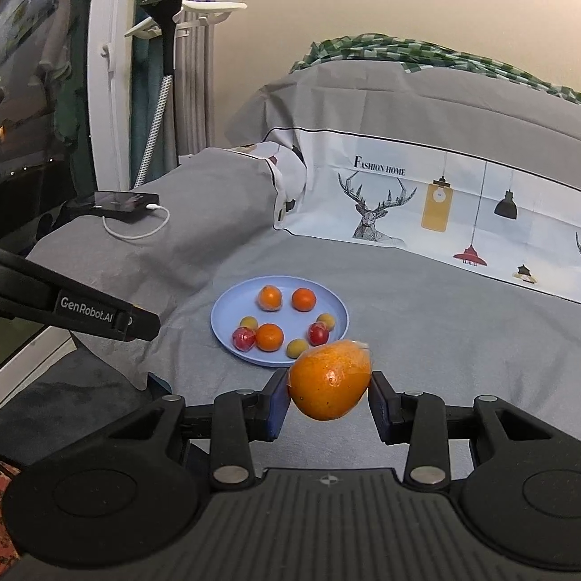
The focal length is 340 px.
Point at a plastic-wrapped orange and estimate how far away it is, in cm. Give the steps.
Position in the image: (329, 379)
Edge pixels: (321, 345), (342, 416)
Apparent size = √((342 - 321)² + (416 - 345)²) = 74 px
Physical size ≈ 3.0 cm
Distance from the camera = focal length · physical size / apparent size = 340 · 3.0 / 74 = 13.8 cm
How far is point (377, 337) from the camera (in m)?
0.49
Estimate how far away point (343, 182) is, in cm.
79.2
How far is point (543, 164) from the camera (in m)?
0.63
